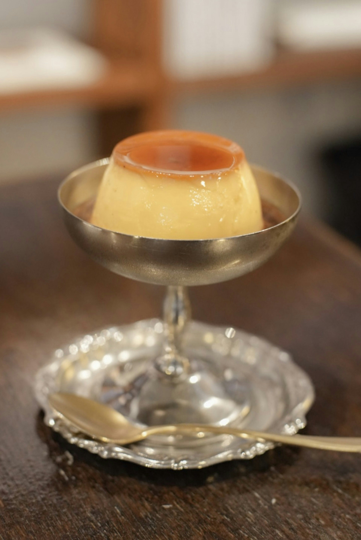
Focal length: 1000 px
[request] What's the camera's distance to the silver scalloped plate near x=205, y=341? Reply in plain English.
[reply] From where the picture was taken, the silver scalloped plate near x=205, y=341 is about 471 mm away.
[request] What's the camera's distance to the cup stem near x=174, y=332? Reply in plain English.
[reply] From where the picture was taken, the cup stem near x=174, y=332 is about 426 mm away.
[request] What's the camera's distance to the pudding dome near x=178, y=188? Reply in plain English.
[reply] From where the picture was taken, the pudding dome near x=178, y=188 is about 389 mm away.
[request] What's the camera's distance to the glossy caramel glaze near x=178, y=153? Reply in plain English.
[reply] From where the picture was taken, the glossy caramel glaze near x=178, y=153 is about 409 mm away.
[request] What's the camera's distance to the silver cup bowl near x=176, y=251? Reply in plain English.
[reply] From where the picture was taken, the silver cup bowl near x=176, y=251 is about 371 mm away.
